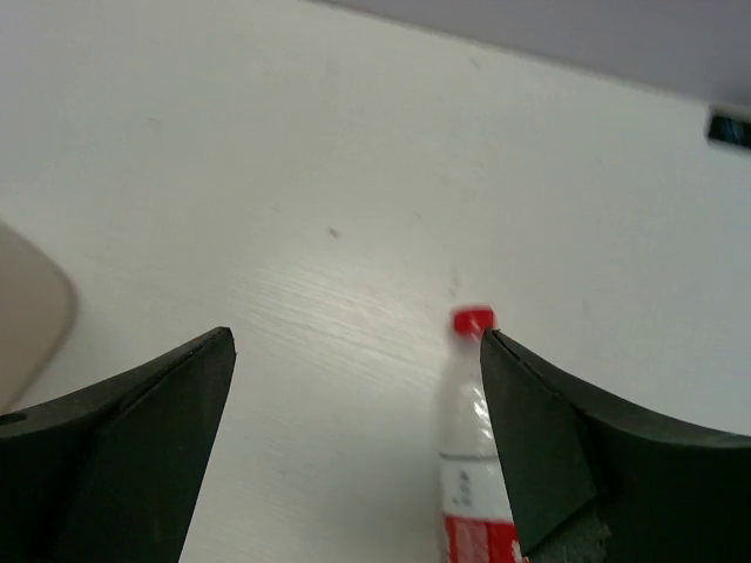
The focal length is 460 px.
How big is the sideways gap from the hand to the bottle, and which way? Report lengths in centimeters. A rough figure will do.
right by 7

